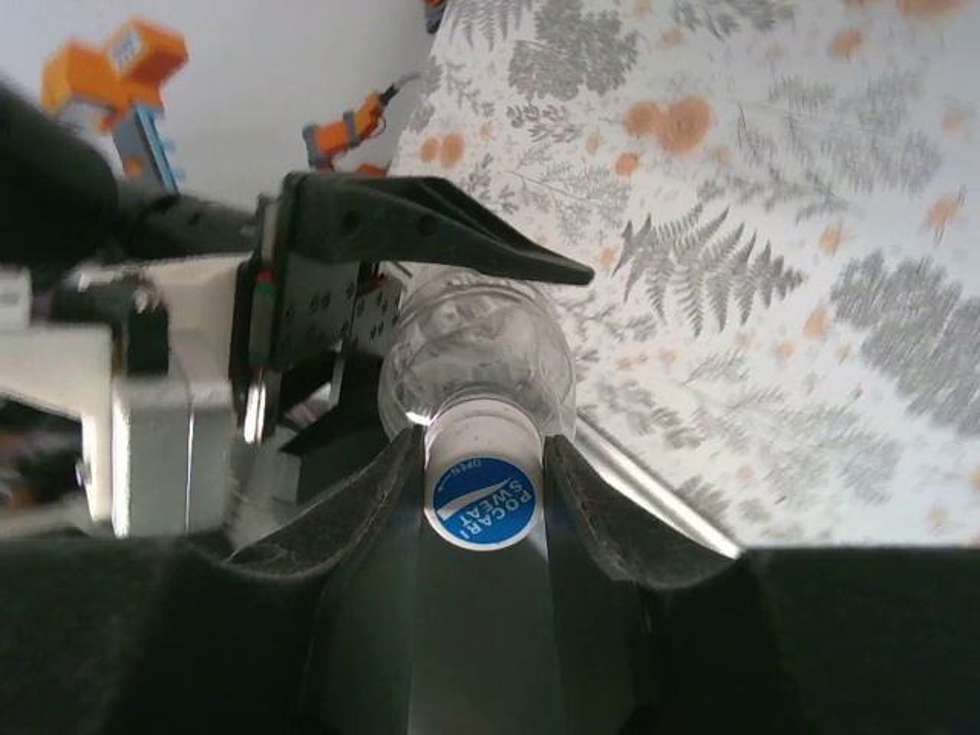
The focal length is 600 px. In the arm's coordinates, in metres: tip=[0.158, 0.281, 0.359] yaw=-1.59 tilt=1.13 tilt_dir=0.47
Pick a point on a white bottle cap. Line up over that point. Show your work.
White bottle cap: pixel (481, 499)
Spot straight below the gripper: (485, 442)
Gap right in the image ≈ 0.007 m
Gap up in the image ≈ -0.012 m
Image right, in the arm's axes = (cos(yaw), sin(yaw)) = (cos(-1.59), sin(-1.59)) = (-0.019, -1.000)
Image up, in the arm's axes = (-sin(yaw), cos(yaw)) = (1.000, -0.019)
Move = gap right × image right + gap up × image up = 0.007 × (-0.019, -1.000) + (-0.012) × (1.000, -0.019) = (-0.012, -0.007) m
Target = tip + move = (0.158, 0.281) + (-0.012, -0.007) = (0.146, 0.274) m
Distance to move = √((-0.012)² + (-0.007)²) = 0.014 m
Lined up before the move (within 0.02 m)? 0.014 < 0.02, so yes
